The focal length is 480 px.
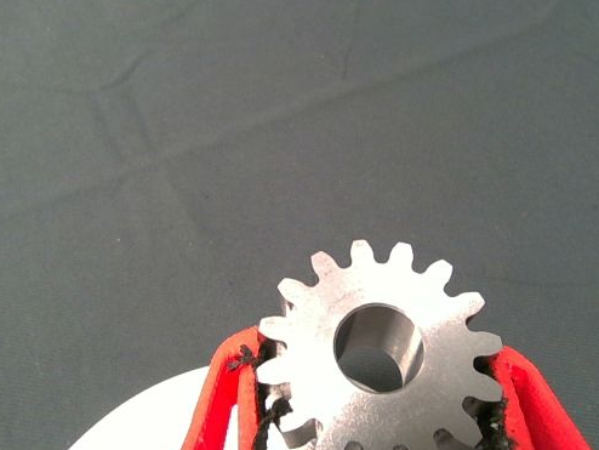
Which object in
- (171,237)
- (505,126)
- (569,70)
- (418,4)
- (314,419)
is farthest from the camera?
(418,4)

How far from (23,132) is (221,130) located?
8.3 centimetres

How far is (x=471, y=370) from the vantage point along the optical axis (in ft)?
0.25

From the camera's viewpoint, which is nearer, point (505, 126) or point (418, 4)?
point (505, 126)

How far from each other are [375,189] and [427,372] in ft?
0.40

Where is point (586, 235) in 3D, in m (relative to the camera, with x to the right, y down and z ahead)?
(0.114, 0.004, 0.182)

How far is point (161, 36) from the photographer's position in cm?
23.6

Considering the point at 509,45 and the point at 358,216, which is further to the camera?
the point at 509,45

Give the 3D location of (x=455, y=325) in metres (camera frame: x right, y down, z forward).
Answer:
(0.027, 0.018, 0.081)

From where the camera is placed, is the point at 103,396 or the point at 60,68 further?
the point at 60,68

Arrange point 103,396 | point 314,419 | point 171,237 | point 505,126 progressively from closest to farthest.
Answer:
point 314,419 < point 103,396 < point 171,237 < point 505,126

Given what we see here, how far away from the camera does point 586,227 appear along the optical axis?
184mm

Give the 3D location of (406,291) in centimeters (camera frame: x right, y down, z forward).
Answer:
(2.0, 1.2, 8.5)

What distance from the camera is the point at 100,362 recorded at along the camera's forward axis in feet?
0.52

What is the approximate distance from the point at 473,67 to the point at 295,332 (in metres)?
0.20

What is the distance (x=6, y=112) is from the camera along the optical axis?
21.0 centimetres

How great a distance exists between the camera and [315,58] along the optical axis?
0.23 metres

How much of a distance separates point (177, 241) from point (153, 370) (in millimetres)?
47

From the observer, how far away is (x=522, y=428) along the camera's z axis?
0.229 feet

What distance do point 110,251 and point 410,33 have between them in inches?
6.99

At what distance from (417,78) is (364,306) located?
0.554 ft

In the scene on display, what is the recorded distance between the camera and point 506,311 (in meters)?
0.17

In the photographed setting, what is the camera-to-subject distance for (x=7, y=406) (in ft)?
0.49
